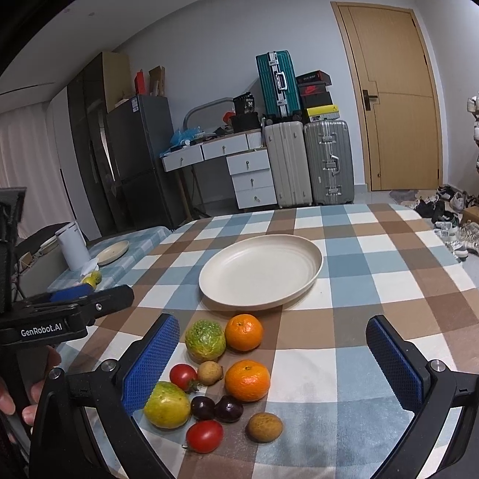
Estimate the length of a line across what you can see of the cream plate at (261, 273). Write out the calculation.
Actual size ≈ 19.5 cm
Edge pixels: (199, 288), (323, 257)
Size in the image = √((323 - 199)² + (288 - 257)²) = 128 px
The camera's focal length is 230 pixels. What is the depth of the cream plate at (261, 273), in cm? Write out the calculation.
Depth = focal length · actual size / size in the image = 230 · 19.5 / 128 = 35.0 cm
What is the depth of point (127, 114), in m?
1.520
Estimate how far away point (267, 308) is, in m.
0.281
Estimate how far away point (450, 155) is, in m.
1.774
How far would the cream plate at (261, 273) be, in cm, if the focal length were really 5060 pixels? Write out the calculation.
Depth = focal length · actual size / size in the image = 5060 · 19.5 / 128 = 770.9 cm
